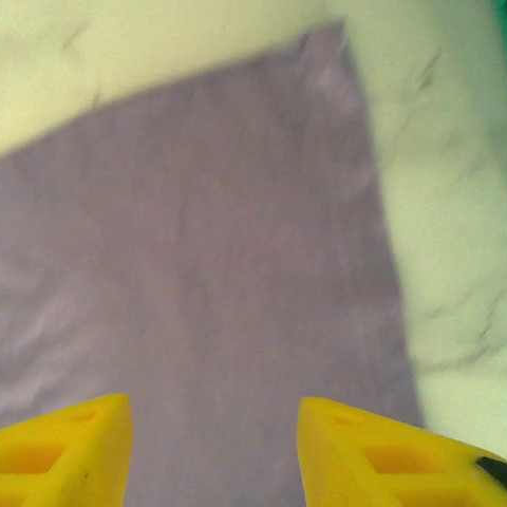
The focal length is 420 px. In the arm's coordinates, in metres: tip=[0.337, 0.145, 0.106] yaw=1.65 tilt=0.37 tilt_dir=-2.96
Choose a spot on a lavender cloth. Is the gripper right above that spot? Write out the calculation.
Lavender cloth: at (179, 252)
Going straight down, the gripper lands at: (225, 323)
Error right in the image: about -0.020 m
Error up in the image: about 0.033 m
Image right, in the arm's axes = (cos(yaw), sin(yaw)) = (cos(1.65), sin(1.65)) = (-0.079, 0.997)
Image up, in the arm's axes = (-sin(yaw), cos(yaw)) = (-0.997, -0.079)
Move = error right * image right + error up * image up = -0.020 * (-0.079, 0.997) + 0.033 * (-0.997, -0.079) = (-0.031, -0.023) m
Goal = tip + move = (0.337, 0.145) + (-0.031, -0.023) = (0.306, 0.122) m
Length of the move = sqrt((-0.031)^2 + (-0.023)^2) = 0.039 m
Lined up (within 0.02 m)? 0.039 >= 0.02, so no
